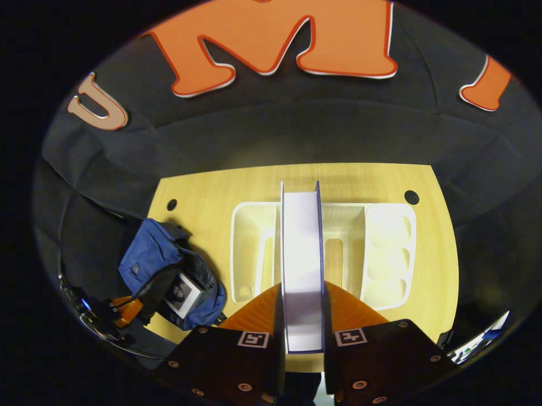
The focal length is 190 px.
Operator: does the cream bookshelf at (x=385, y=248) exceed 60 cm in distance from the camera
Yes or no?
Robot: no
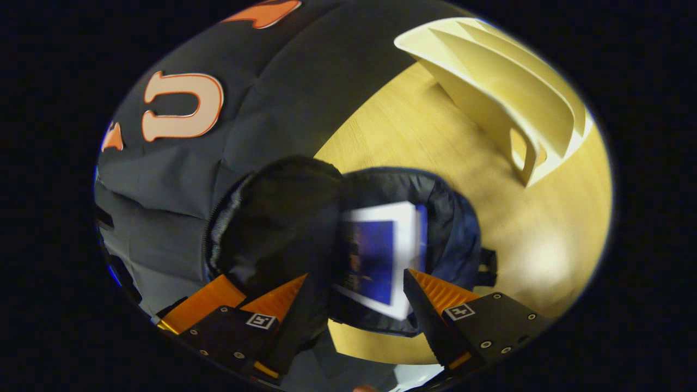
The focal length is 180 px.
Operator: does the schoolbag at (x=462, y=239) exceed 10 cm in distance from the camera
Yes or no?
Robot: yes
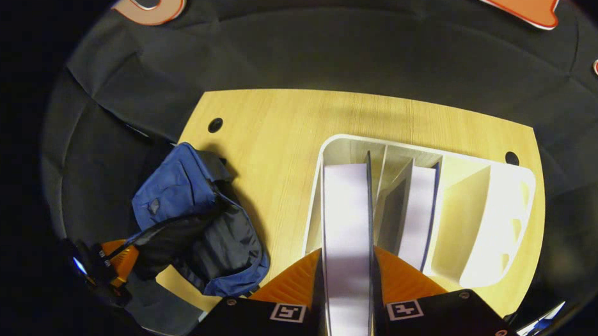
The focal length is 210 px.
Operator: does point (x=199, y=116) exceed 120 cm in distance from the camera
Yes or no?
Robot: no
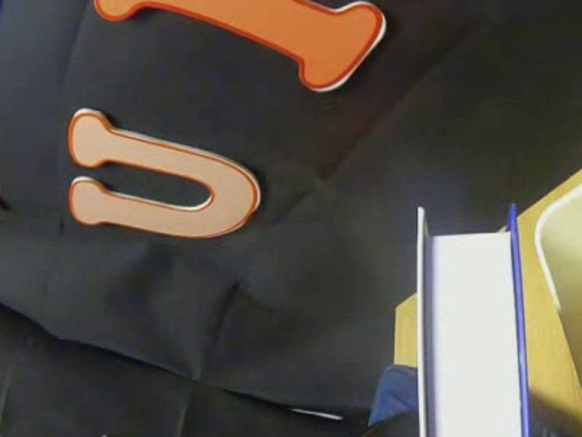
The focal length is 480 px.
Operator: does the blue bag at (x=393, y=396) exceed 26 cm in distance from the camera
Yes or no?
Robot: yes
